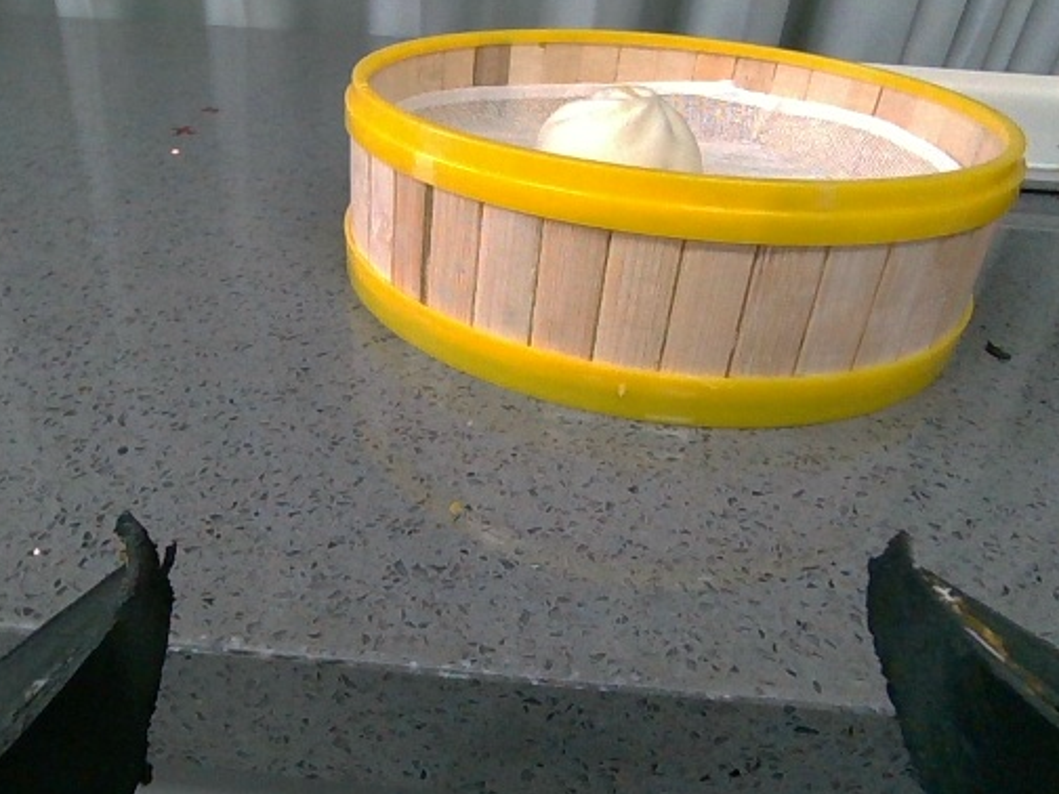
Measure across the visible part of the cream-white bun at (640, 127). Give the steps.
True span ≈ 4.8 cm
Endpoints: (549, 118), (692, 133)
Apparent span = sqrt((692 - 549)^2 + (133 - 118)^2) = 144 px
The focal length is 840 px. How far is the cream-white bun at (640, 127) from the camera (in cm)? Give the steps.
Distance from the camera = focal length * true span / apparent span = 840 * 4.8 / 144 = 28.0 cm
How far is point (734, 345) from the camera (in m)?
0.216
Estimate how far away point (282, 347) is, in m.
0.257
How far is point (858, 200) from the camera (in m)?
0.199
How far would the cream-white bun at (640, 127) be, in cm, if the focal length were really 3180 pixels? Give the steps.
Distance from the camera = focal length * true span / apparent span = 3180 * 4.8 / 144 = 106.0 cm
